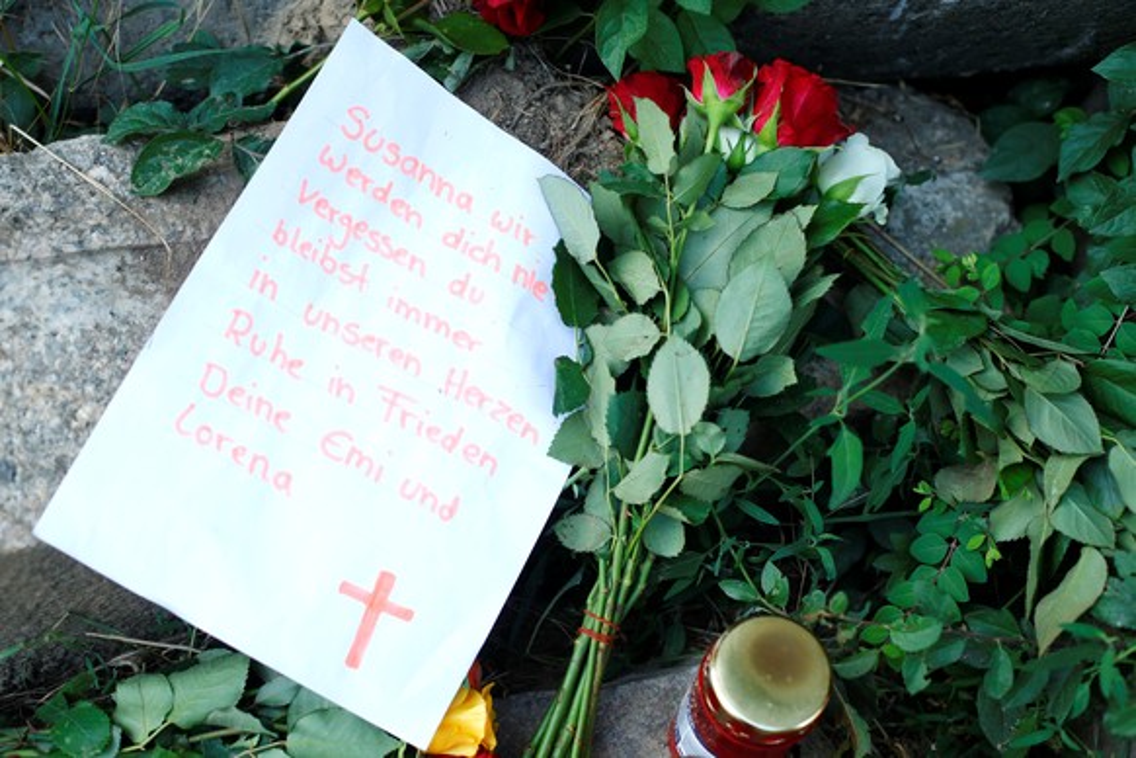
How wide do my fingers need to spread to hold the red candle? 5.7 cm
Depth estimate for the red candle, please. 84.0 cm
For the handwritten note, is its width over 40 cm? Nope
